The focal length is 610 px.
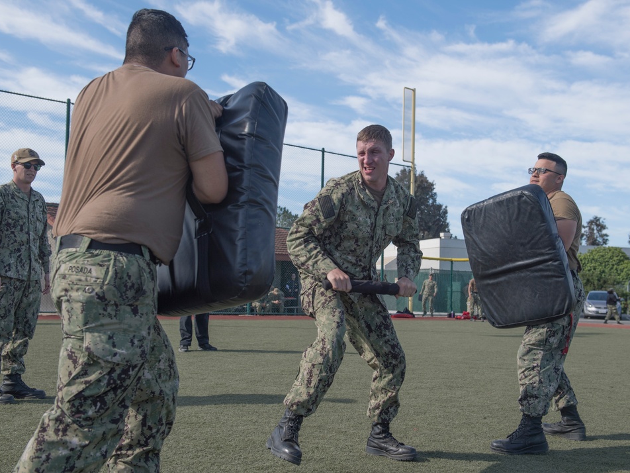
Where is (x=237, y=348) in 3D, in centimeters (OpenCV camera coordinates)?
(-117, 170, 919)

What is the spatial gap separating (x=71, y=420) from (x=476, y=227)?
111 inches

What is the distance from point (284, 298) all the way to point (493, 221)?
16.1 m

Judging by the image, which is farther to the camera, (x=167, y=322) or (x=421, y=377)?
(x=167, y=322)

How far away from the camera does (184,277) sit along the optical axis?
7.17ft

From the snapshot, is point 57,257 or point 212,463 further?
point 212,463

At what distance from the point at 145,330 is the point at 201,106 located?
2.50 ft

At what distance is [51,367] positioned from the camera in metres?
6.60

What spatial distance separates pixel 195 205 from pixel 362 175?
1822mm

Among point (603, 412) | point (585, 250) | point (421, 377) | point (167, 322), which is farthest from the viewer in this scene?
point (585, 250)

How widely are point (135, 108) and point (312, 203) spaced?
178 cm

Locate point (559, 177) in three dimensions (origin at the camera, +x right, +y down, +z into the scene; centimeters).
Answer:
(173, -41, 429)

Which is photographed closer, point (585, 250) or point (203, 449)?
point (203, 449)

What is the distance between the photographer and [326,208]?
142 inches

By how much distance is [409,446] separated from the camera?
3.68 meters

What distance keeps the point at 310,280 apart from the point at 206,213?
1.67 m

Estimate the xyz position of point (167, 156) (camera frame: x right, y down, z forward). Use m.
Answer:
(-0.49, -0.27, 2.02)

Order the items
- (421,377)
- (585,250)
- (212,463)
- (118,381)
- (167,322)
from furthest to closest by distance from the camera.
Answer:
(585,250), (167,322), (421,377), (212,463), (118,381)

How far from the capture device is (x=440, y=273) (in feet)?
103

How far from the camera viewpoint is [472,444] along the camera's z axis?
3.91 m

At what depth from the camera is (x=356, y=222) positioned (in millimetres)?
3674

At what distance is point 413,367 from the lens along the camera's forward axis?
295 inches

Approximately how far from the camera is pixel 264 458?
11.2 ft
